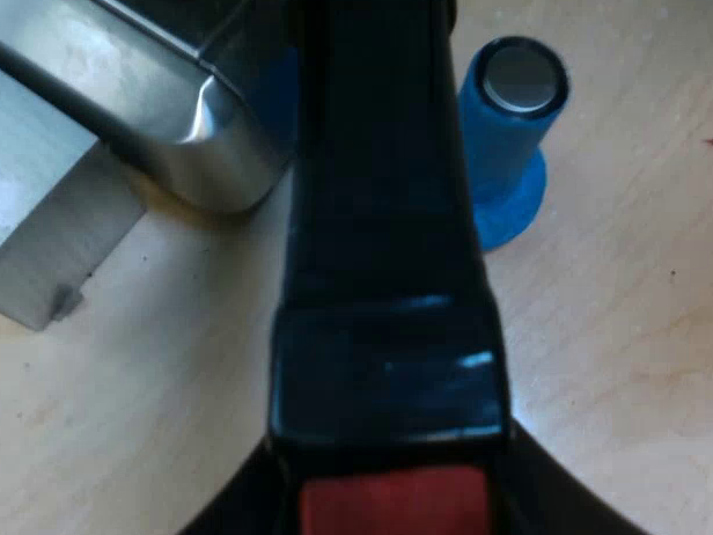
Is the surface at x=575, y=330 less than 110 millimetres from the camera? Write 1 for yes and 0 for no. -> 0
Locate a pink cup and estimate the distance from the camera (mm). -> Can't see any pink cup.
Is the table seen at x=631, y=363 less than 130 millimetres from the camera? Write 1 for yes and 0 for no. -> 0
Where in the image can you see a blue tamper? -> x=509, y=131
